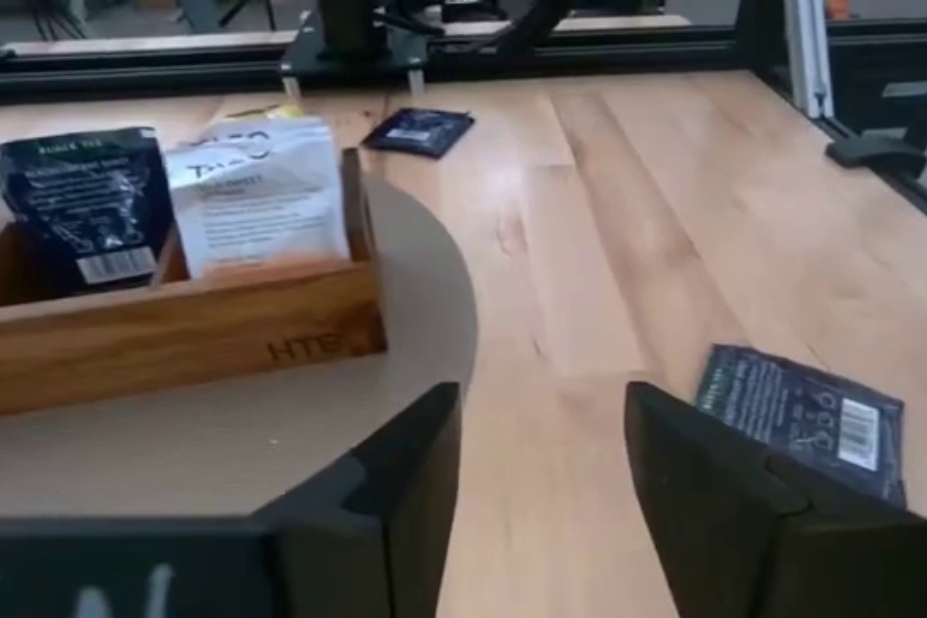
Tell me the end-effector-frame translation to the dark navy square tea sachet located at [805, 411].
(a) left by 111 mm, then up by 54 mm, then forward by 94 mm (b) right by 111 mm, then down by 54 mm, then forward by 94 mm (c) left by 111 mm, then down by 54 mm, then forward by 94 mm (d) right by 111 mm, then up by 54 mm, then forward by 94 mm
(b) right by 111 mm, then down by 54 mm, then forward by 94 mm
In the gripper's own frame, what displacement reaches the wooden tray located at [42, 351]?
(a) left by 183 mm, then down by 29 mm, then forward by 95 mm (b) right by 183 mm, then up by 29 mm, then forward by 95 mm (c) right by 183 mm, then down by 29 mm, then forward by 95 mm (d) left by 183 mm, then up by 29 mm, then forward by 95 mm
(a) left by 183 mm, then down by 29 mm, then forward by 95 mm
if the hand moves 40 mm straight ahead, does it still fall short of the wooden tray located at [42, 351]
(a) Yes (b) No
(a) Yes
